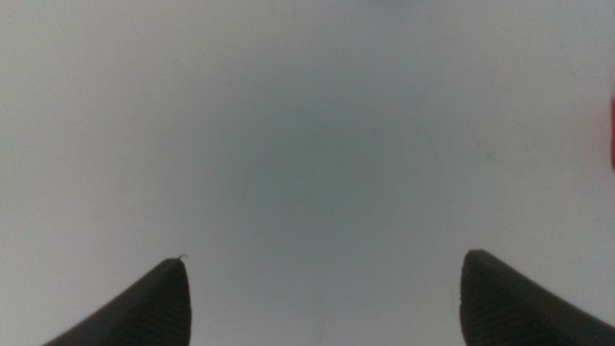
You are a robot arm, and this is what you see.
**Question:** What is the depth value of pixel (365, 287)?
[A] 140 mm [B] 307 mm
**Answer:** [B] 307 mm

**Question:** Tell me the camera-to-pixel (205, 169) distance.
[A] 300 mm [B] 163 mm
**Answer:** [A] 300 mm

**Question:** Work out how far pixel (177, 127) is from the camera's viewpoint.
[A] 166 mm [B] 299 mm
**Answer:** [B] 299 mm

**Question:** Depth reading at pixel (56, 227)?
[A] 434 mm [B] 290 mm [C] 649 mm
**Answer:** [B] 290 mm

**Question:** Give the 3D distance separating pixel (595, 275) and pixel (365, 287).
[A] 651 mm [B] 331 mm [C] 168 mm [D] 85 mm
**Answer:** [C] 168 mm

